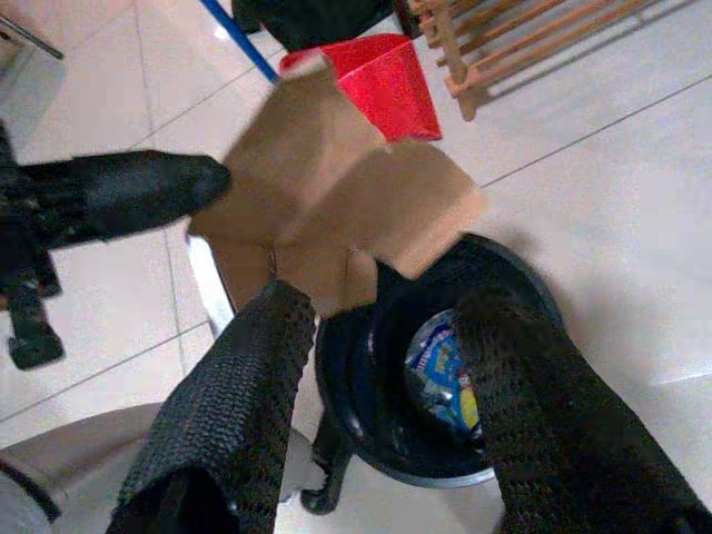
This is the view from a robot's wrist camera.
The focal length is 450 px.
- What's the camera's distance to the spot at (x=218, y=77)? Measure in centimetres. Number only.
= 101.5
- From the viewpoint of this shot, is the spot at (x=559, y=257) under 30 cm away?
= Nope.
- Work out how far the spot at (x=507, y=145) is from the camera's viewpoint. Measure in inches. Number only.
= 28.0
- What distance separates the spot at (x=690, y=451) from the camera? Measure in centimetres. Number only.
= 52.7
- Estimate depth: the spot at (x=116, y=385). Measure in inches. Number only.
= 35.9
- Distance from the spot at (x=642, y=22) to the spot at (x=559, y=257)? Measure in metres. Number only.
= 0.377
